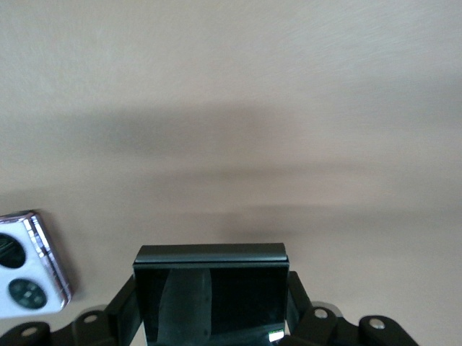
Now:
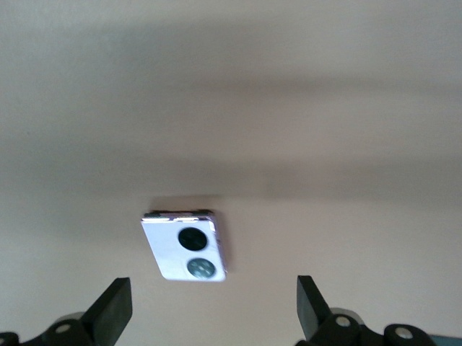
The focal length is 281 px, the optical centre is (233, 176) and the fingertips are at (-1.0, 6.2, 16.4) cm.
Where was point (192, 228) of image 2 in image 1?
[1, 235]
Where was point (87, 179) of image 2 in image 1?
out of view
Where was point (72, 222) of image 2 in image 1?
out of view
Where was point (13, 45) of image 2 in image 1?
out of view
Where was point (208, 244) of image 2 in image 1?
[28, 255]
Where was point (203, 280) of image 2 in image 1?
[33, 312]
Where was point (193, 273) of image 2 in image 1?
[19, 304]
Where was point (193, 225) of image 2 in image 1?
[2, 231]
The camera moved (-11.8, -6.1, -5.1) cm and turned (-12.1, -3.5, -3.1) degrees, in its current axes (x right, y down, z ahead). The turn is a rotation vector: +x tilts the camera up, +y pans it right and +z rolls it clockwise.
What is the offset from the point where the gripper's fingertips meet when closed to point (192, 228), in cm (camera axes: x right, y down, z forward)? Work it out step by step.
Same point in image 1: (1, 235)
Lens distortion: small
Without the rotation = (1, 235) rotated by (12.1, 3.5, 3.1) degrees = (31, 162)
Parallax in x = 31 - 192 = -161 px
Pixels from centre = 31 - 233 = -202 px
Depth = (focal length * move right - pixels from centre * move ahead) / parallax = (281 * (-11.8) - (-202) * (-5.1)) / (-161) = (-3315.8 - 1030.2) / (-161) = -4346 / (-161) = 27.0 cm
Right of the camera = (x - centre x) * depth / focal length = (192 - 233) * 27.0 / 281 = -3.9 cm
Down from the camera = (y - centre y) * depth / focal length = (228 - 176) * 27.0 / 281 = 5.0 cm
From the fingertips = (right, down, depth) - fingertips = (-3.9, 5.0, 27.0) - (-1.0, 6.2, 16.4) = (-2.9, -1.2, 10.6) cm
Between the fingers? no
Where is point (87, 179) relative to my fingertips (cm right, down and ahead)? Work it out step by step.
Same point in image 1: out of view, so can't triangulate
Estimated depth: about 27.7 cm
Right of the camera = (x - centre x) * depth / focal length = (87 - 233) * 27.7 / 281 = -14.4 cm
Down from the camera = (y - centre y) * depth / focal length = (179 - 176) * 27.7 / 281 = 0.3 cm
From the fingertips = (right, down, depth) - fingertips = (-14.4, 0.3, 27.7) - (-1.0, 6.2, 16.4) = (-13.4, -5.9, 11.3) cm
Between the fingers? no
